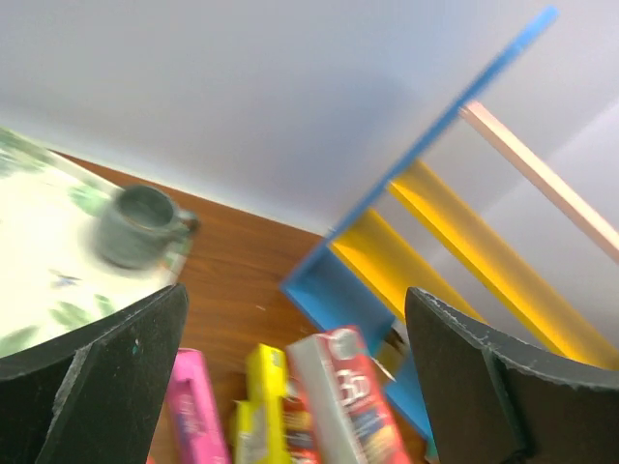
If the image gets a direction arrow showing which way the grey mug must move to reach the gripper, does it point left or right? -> right
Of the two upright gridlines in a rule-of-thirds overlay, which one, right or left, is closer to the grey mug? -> left
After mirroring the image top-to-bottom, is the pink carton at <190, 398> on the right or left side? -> left
